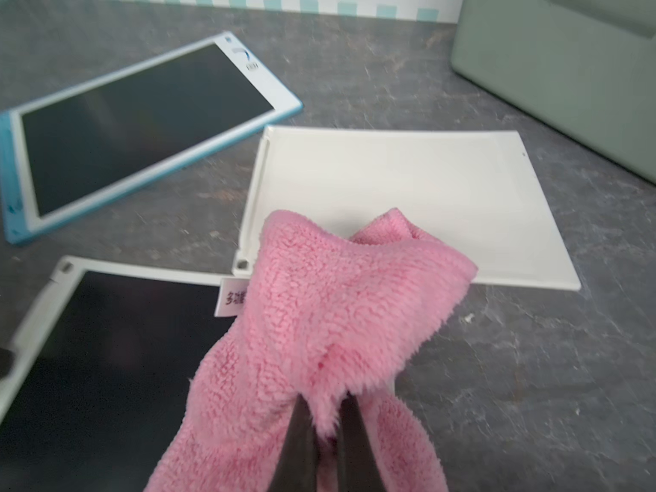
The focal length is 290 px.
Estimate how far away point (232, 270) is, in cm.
23.1
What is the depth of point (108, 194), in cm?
27.1
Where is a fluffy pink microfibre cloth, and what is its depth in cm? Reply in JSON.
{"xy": [346, 303], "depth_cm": 9.3}
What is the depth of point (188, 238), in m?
0.25
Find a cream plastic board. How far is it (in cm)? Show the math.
Position in the image: (461, 182)
Endpoints: (248, 198), (550, 211)
Size in pixels = √((550 − 248)² + (211 − 198)²) = 302 px
Actual size ≈ 26.7 cm
Distance from the camera = focal length × actual size ÷ size in pixels = 290 × 26.7 ÷ 302 = 25.6 cm
